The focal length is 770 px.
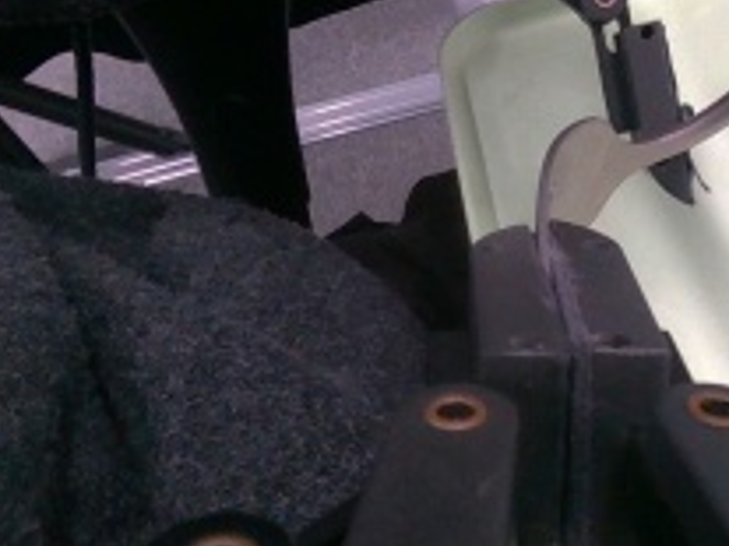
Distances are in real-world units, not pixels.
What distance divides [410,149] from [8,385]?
49.58 inches

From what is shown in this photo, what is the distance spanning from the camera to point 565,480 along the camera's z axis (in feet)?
0.262

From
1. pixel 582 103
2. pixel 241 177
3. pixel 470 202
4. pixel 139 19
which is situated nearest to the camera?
pixel 470 202

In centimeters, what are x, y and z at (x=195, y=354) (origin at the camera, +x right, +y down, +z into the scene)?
(-4.6, 2.3, 22.6)

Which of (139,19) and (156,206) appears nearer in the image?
(156,206)

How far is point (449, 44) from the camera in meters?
0.321

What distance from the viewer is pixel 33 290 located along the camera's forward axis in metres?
0.227

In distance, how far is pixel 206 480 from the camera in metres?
0.207

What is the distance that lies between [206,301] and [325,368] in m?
0.059

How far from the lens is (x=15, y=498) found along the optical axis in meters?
0.195

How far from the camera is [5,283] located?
223 mm

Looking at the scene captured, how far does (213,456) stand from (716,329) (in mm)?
146

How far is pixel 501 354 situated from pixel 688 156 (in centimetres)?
20.4

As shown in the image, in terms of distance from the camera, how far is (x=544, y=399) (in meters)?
0.079

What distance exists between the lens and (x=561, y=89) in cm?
29.7

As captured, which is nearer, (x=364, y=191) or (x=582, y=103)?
(x=582, y=103)

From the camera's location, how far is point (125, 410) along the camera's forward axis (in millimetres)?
225

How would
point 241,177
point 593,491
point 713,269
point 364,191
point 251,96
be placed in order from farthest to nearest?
point 364,191
point 241,177
point 251,96
point 713,269
point 593,491

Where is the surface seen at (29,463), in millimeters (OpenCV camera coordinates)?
(-80, 46, 201)

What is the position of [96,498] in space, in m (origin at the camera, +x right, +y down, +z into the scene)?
(-0.069, 0.059, 0.214)

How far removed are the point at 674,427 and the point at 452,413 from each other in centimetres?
2.1

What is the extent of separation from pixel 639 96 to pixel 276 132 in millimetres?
289

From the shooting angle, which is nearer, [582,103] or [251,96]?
[582,103]
